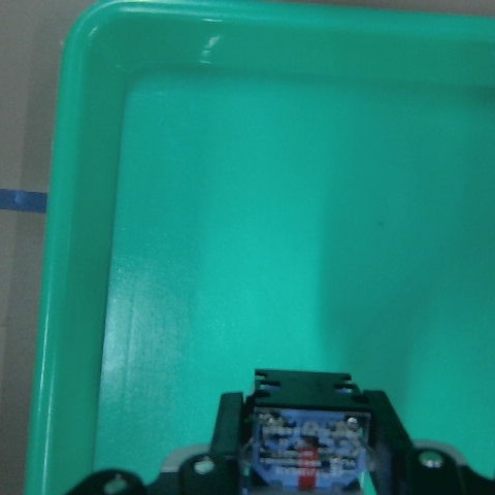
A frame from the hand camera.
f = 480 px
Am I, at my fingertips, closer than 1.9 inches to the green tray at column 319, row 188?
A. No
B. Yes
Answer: A
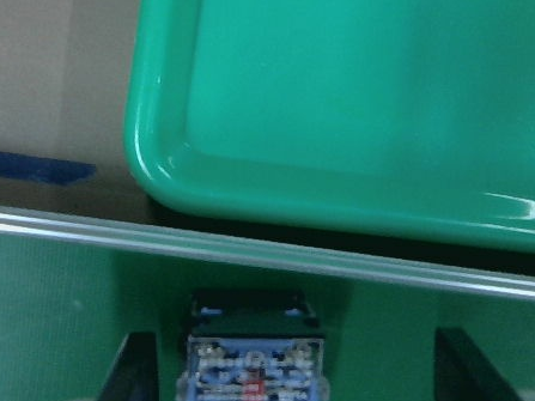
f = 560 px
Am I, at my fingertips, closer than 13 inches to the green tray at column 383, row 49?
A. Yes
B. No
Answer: A
